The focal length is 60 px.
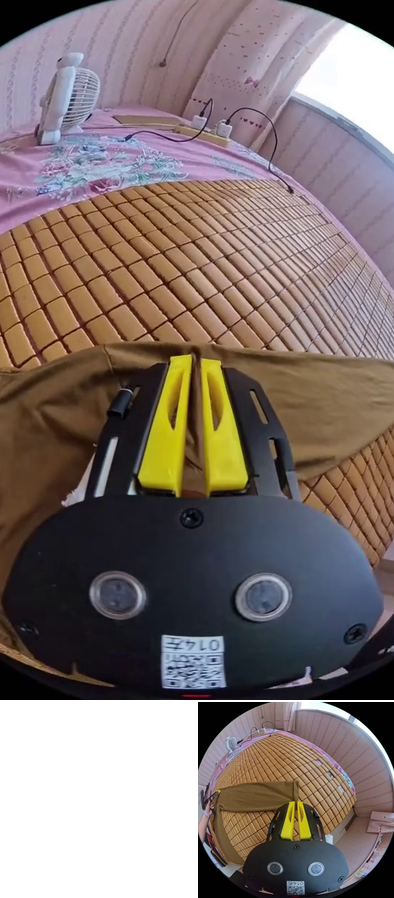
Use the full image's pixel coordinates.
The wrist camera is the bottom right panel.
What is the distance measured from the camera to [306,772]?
279mm

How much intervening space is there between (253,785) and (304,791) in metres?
0.265

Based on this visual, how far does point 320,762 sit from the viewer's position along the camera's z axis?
0.290m

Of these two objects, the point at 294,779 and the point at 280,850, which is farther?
the point at 294,779

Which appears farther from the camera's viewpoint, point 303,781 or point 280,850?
point 303,781

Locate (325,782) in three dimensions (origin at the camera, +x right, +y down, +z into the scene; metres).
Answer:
(0.156, -0.104, 0.272)

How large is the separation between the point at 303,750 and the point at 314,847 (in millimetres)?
490

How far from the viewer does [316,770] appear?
0.923ft

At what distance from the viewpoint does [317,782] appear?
0.270 m

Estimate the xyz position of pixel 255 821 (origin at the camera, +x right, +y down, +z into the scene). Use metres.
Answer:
(-0.201, 0.097, 0.229)

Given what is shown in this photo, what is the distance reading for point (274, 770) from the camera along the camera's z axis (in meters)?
0.273

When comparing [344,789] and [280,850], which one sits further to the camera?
[344,789]

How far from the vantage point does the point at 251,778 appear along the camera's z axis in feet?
0.851

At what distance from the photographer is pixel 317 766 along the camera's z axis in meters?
0.287

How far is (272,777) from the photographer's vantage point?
26.9 centimetres

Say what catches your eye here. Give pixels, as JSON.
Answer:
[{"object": "brown long sleeve", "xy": [257, 796]}]

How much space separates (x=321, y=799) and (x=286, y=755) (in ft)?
1.120

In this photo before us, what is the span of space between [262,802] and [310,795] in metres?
0.223
